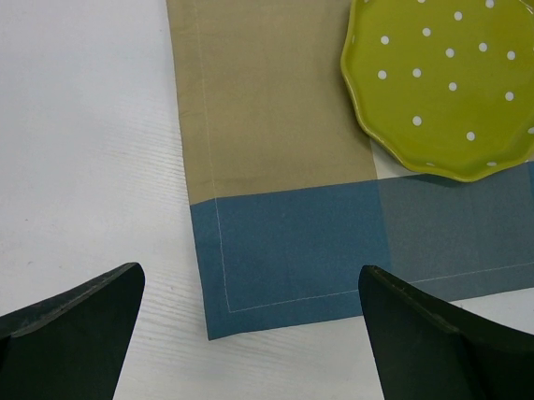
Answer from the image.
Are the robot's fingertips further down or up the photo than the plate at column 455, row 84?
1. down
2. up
1. down

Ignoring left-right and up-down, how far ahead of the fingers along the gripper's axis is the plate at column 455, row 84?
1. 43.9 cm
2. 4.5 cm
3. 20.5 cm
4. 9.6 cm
3. 20.5 cm

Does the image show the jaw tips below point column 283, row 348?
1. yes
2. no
2. no

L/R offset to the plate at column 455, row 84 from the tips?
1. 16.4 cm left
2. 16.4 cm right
2. 16.4 cm right

